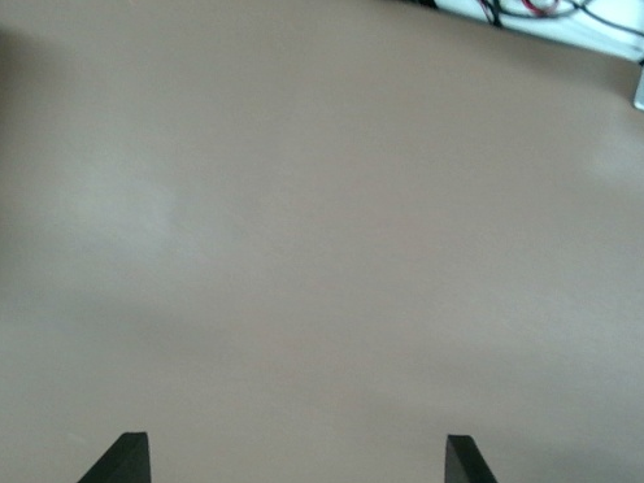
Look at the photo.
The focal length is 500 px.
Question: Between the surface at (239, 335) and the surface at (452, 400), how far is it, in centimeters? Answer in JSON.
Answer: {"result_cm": 19.9}

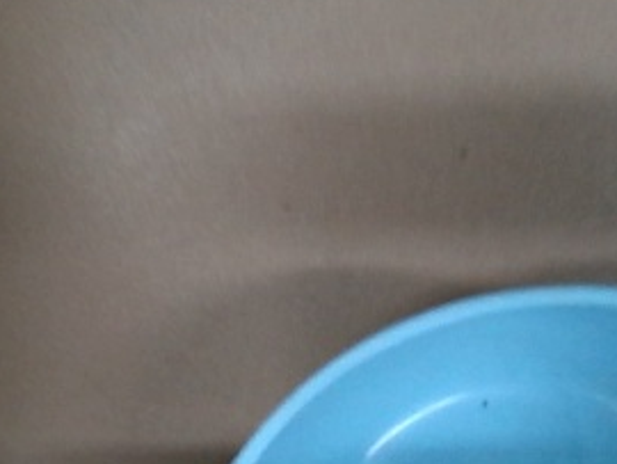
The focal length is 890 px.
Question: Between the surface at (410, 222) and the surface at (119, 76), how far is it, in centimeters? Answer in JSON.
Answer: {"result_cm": 7.2}

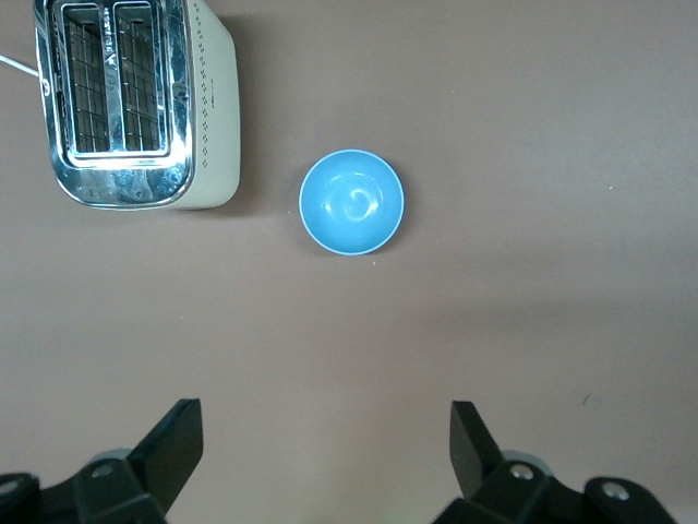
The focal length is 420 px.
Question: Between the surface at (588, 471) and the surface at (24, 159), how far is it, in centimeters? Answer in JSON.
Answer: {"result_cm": 94.8}

